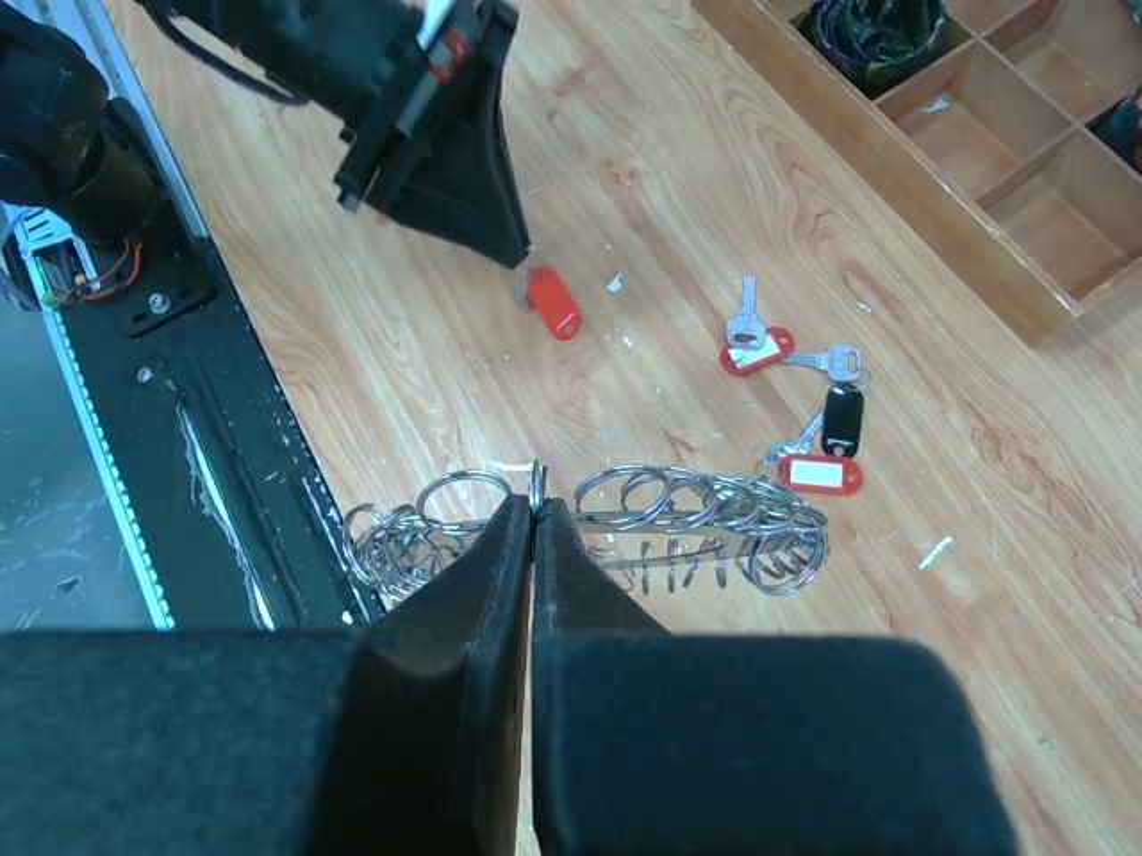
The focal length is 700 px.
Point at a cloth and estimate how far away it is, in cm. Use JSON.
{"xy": [878, 40], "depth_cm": 42.2}
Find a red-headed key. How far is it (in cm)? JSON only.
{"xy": [814, 473], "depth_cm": 41.1}
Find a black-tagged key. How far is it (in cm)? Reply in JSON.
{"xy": [846, 400], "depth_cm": 42.1}
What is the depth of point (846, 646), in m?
0.033
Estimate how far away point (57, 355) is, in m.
0.481
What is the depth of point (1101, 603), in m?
0.382
